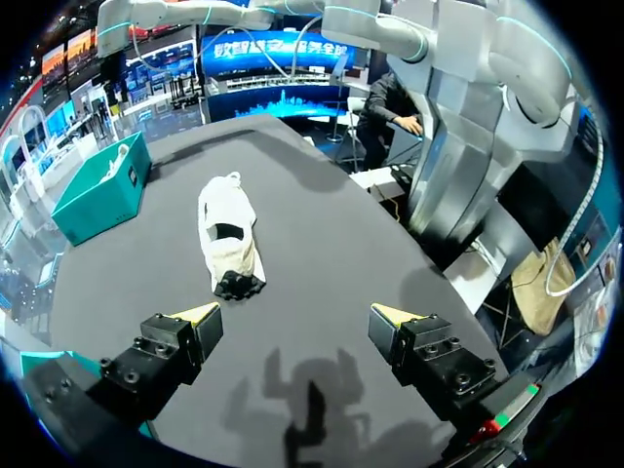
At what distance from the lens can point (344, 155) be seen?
86.71 inches

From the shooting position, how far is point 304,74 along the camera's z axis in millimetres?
2083

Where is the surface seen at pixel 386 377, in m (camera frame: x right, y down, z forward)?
(0.120, 0.216, 0.236)

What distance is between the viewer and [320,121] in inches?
117.70

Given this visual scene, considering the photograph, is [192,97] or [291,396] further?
[192,97]

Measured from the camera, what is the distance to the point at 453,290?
0.333 metres

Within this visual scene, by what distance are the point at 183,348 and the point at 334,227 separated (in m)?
0.389

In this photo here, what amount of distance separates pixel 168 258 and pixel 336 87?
110.97 inches

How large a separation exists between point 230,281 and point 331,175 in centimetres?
41.6

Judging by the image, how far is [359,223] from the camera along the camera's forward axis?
1.454 ft

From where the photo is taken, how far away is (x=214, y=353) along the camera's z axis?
0.821ft

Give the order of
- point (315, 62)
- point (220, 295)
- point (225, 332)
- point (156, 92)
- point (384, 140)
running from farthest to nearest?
point (156, 92)
point (315, 62)
point (384, 140)
point (220, 295)
point (225, 332)

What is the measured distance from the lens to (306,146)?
0.678 metres

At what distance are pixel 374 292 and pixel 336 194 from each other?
0.880ft

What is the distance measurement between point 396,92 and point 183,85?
5757mm

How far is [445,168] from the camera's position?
0.525 m

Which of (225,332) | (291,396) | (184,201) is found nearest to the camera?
(291,396)

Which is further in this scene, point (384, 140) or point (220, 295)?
point (384, 140)

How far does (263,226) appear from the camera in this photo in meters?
0.423

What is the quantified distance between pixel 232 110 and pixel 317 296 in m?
2.440

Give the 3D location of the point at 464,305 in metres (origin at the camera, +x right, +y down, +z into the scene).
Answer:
(0.322, 0.147, 0.309)

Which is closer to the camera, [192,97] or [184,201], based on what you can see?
[184,201]

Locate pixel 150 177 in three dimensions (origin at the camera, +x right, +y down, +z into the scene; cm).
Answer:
(-53.3, -19.0, 54.2)
